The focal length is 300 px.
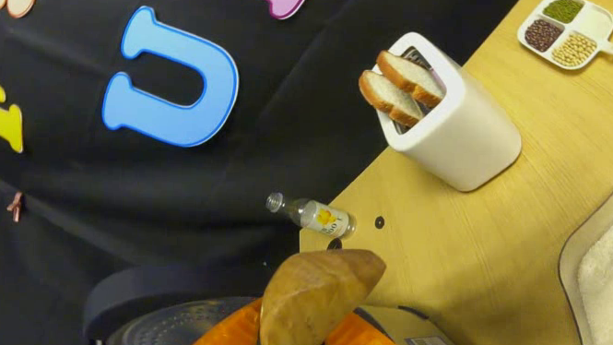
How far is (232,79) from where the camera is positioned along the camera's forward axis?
0.578m

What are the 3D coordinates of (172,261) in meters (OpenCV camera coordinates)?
(-0.387, 0.300, 0.773)

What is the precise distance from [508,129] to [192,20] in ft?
1.920

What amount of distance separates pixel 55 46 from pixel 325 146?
0.734m

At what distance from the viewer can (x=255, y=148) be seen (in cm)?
68.3

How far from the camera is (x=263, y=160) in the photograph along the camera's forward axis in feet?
2.298

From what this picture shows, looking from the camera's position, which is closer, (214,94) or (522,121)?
(522,121)

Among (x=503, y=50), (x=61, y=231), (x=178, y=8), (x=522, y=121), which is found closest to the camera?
(x=522, y=121)

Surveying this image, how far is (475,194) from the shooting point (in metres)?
0.391

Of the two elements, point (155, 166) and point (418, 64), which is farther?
point (155, 166)

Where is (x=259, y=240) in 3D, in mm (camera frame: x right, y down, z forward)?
(-130, 217, 808)

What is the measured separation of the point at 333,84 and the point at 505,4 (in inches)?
18.99

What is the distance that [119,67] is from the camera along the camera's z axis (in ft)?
1.713

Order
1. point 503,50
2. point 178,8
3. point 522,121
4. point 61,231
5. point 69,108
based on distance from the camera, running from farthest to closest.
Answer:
point 61,231
point 69,108
point 178,8
point 503,50
point 522,121

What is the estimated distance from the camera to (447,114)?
0.286 metres

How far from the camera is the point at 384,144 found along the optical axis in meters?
0.708

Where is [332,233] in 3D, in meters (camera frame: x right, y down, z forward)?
(0.056, 0.147, 0.616)

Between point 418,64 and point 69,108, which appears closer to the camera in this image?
point 418,64

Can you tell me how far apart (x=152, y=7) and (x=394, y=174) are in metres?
0.634

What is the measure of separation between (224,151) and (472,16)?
67.3 centimetres

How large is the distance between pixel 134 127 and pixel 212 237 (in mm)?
392

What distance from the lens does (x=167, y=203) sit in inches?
27.50

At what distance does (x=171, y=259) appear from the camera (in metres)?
0.770
